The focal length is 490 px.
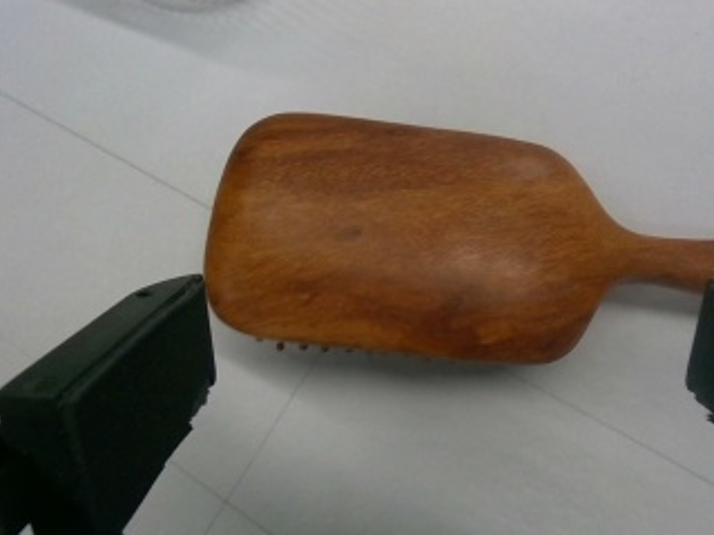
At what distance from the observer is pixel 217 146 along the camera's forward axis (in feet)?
0.78

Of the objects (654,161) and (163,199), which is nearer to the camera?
(654,161)

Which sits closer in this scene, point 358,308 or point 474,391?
point 358,308

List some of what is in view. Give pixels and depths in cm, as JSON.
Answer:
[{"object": "brush", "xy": [411, 239], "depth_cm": 15.3}]

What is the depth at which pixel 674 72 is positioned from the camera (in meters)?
0.21

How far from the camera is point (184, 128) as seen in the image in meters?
0.24

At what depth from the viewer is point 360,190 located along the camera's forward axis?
0.519 feet

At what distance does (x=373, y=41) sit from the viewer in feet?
0.81

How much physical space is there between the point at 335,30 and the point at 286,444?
0.663 ft

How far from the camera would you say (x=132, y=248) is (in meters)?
0.23

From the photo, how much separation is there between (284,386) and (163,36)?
7.88 inches

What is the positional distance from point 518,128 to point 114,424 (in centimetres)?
20.0

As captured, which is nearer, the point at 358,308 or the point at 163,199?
the point at 358,308

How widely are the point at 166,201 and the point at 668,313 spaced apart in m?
0.22

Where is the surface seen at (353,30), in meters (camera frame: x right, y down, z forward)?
(-0.001, -0.123, 0.251)

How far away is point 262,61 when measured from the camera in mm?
252

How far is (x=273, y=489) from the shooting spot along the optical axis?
181mm

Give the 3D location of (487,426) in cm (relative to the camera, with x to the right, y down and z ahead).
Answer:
(4.8, 5.9, 17.5)
